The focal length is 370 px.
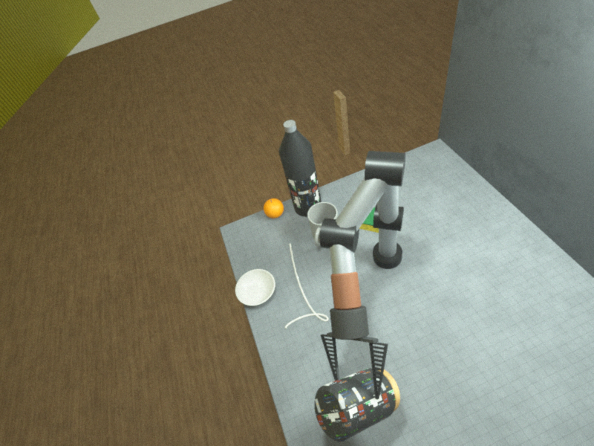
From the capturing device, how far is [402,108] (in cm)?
267.0

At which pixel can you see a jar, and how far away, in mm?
(355, 404), 597 mm

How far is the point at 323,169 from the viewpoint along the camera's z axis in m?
2.416

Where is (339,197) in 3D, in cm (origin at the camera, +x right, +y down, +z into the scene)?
(13.3, -8.0, 114.8)

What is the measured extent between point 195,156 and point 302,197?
1906 mm

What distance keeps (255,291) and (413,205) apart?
1.705 feet

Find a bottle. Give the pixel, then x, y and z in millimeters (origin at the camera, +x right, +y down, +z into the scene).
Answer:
(299,169), at (7, -140, 970)

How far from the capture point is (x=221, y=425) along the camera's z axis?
61.13 inches

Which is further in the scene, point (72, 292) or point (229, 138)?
point (229, 138)

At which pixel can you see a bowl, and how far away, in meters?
[255, 287], 0.993 meters

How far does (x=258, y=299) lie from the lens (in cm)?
96.8

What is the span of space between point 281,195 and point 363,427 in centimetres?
181.8

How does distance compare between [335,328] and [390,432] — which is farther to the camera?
[390,432]

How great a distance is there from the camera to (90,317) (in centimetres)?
200.6

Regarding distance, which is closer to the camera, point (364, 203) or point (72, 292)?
point (364, 203)

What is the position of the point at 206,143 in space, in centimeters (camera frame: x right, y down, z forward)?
(-70.0, -61.4, 282.5)

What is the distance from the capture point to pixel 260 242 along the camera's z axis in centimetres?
109.0

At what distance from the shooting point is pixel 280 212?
1.109 metres

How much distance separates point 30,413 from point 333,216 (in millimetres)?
1772

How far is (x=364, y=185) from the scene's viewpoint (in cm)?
63.9
